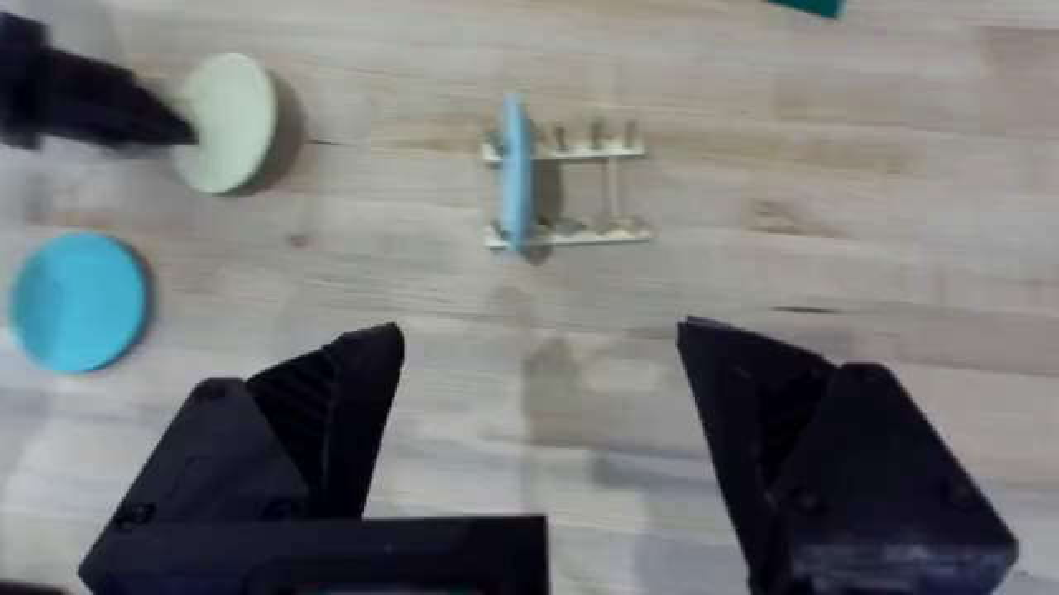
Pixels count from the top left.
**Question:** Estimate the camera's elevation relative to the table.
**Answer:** about 474 mm

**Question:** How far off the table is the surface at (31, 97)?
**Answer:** about 114 mm

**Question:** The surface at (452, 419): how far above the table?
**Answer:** about 0 mm

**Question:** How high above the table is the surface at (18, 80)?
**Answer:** about 123 mm

